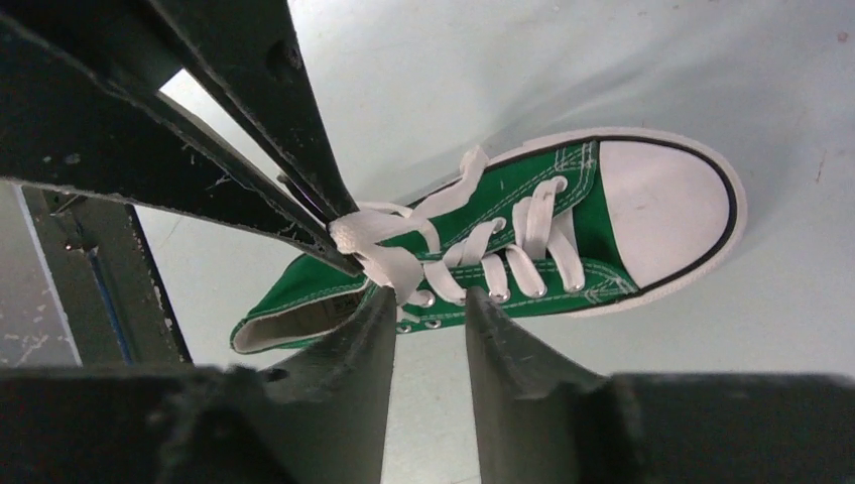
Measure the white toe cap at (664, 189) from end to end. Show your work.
Actual size: about 5.7 cm
Edges: (653, 144), (684, 267)
Apparent size = sqrt((684 - 653)^2 + (267 - 144)^2) = 127 px
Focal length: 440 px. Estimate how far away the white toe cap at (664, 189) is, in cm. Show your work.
Distance = focal length * actual size / apparent size = 440 * 5.7 / 127 = 19.7 cm
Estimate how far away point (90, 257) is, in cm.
38.1
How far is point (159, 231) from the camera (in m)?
0.35
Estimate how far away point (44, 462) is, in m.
0.03
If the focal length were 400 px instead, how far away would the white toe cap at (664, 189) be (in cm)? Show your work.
Distance = focal length * actual size / apparent size = 400 * 5.7 / 127 = 18.0 cm
